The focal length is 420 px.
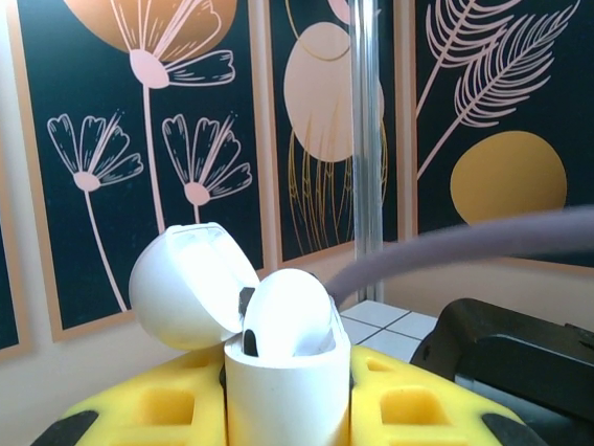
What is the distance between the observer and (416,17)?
73.2 cm

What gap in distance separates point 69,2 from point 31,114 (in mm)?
131

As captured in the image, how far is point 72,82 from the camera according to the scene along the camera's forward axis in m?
0.444

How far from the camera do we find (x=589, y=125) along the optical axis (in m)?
0.593

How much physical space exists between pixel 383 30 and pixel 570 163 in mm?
400

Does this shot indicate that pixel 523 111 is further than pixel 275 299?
Yes

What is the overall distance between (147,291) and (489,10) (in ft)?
2.475

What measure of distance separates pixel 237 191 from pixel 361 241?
331mm

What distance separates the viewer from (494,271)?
2.330 feet

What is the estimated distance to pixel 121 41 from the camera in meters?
0.479

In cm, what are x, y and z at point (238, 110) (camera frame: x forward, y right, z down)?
(61.4, -8.7, -16.8)

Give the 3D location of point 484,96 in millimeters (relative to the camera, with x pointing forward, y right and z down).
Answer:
(680, 307, -207)

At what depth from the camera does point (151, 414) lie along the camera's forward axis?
0.070 m

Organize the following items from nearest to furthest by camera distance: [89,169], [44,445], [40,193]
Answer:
[44,445] < [40,193] < [89,169]

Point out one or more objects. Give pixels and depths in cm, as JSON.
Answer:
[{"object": "white earbud", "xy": [291, 313], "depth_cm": 7.3}, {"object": "white charging case", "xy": [286, 407], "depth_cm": 6.3}, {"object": "lid", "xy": [185, 287], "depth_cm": 6.9}]

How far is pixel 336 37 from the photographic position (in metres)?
0.762

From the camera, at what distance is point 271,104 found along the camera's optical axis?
26.01 inches

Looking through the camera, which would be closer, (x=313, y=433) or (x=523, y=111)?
(x=313, y=433)
